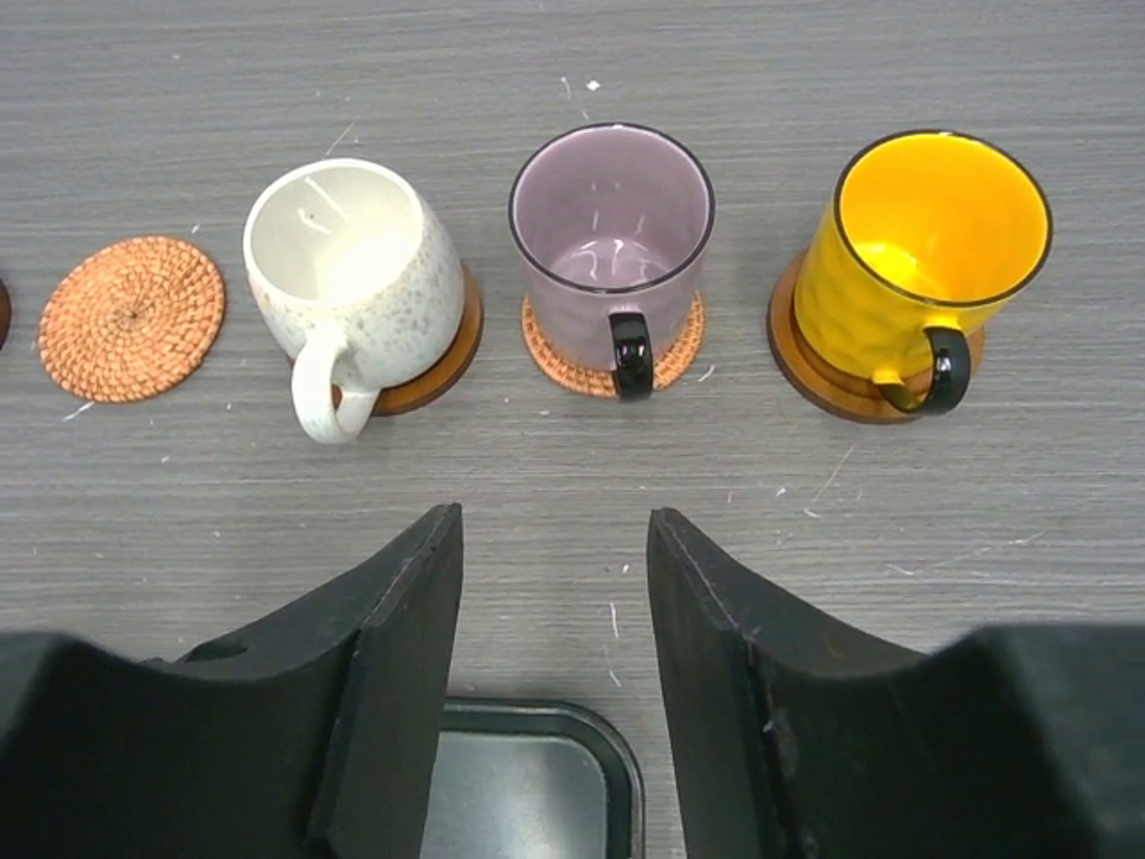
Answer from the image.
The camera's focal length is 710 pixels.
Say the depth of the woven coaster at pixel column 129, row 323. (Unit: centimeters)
around 39.6 cm
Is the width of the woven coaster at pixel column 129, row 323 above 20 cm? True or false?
false
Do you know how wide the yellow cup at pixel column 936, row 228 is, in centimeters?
around 7.9 cm
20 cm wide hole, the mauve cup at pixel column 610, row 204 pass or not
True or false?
true
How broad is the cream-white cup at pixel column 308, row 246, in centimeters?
around 8.8 cm
